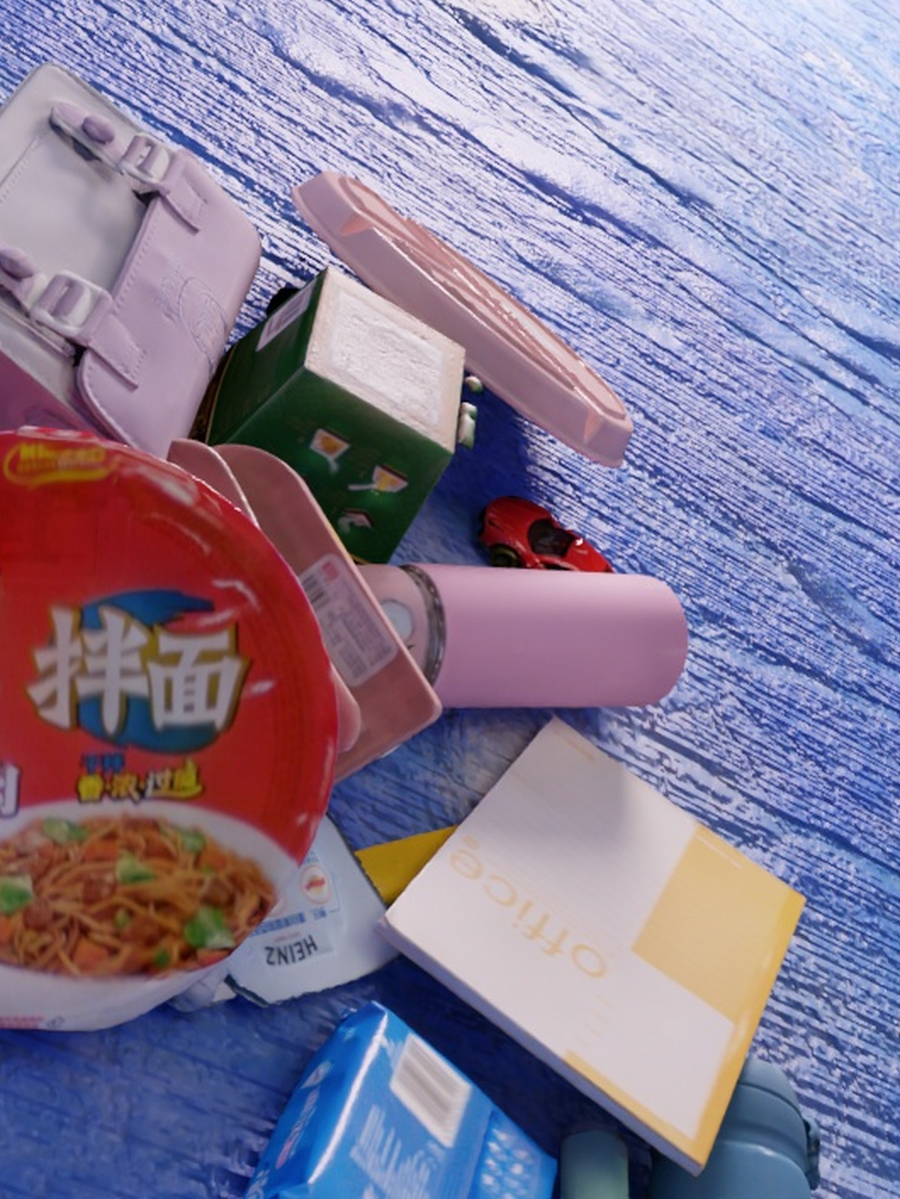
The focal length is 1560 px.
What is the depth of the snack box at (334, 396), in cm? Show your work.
Edges: (235, 341), (438, 482)
Physical size across the line of sight ~ 11.3 cm
Size in the image = sqrt((438 - 235)**2 + (482 - 341)**2) = 247 px
Distance from the camera = focal length * physical size / size in the image = 1560 * 11.3 / 247 = 71.4 cm
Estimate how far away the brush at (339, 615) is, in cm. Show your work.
Edges: (186, 437), (361, 768)
Physical size across the line of sight ~ 14.6 cm
Size in the image = sqrt((361 - 186)**2 + (768 - 437)**2) = 374 px
Distance from the camera = focal length * physical size / size in the image = 1560 * 14.6 / 374 = 60.9 cm
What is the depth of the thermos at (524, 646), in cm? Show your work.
Edges: (398, 635), (689, 635)
Physical size across the line of sight ~ 13.3 cm
Size in the image = 689 - 398 = 291 px
Distance from the camera = focal length * physical size / size in the image = 1560 * 13.3 / 291 = 71.3 cm
